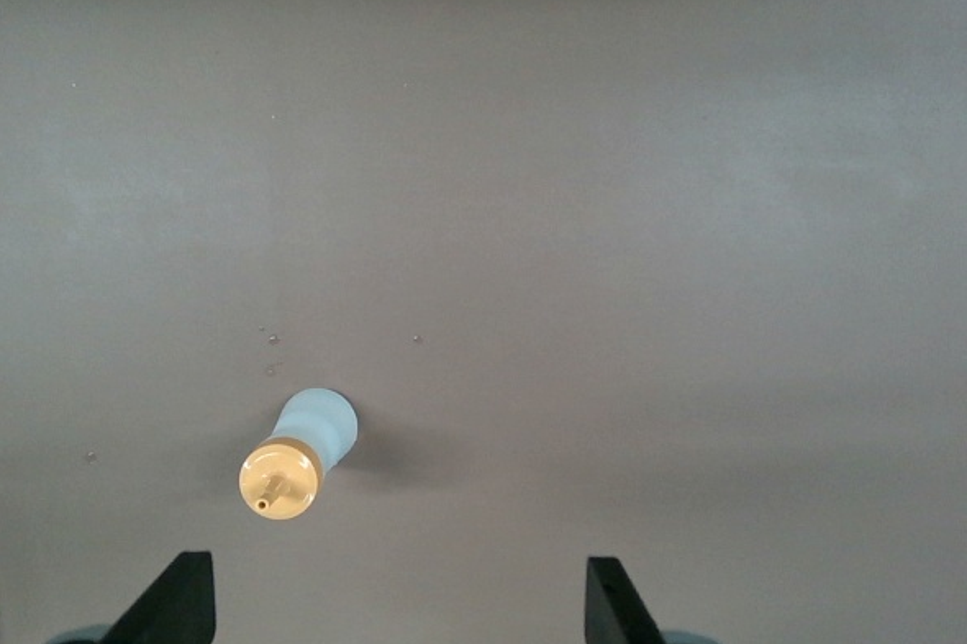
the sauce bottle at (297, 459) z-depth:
42cm
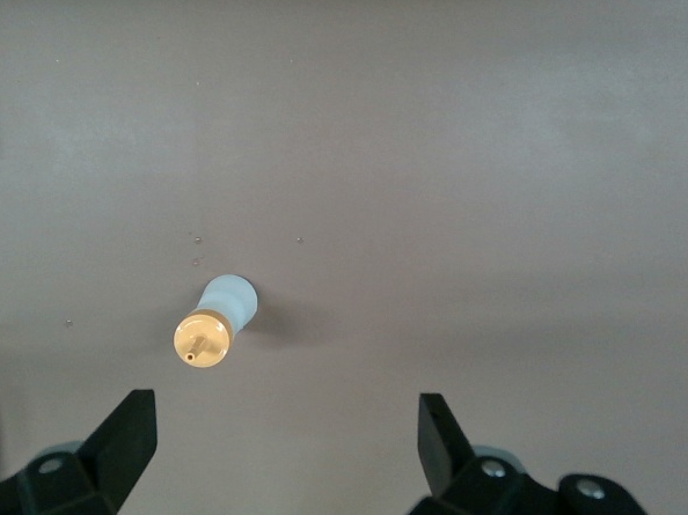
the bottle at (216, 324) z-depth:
42cm
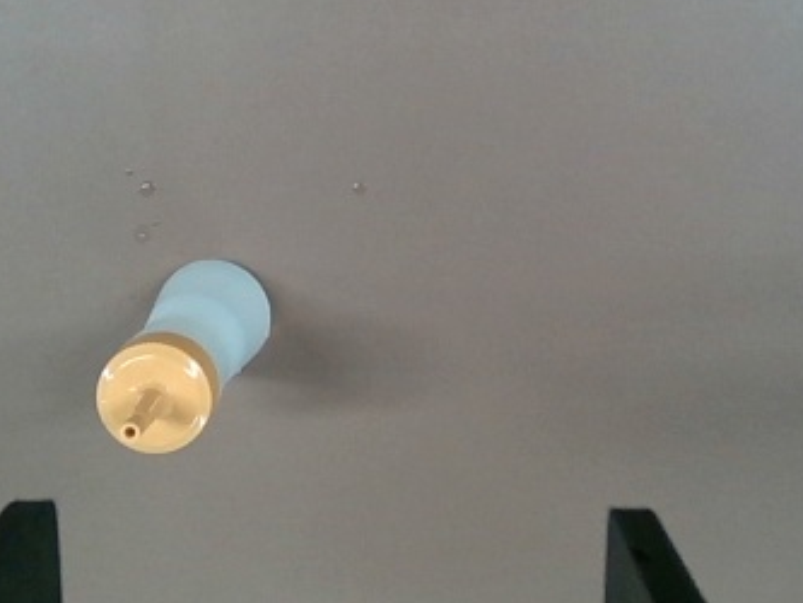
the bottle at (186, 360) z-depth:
42cm
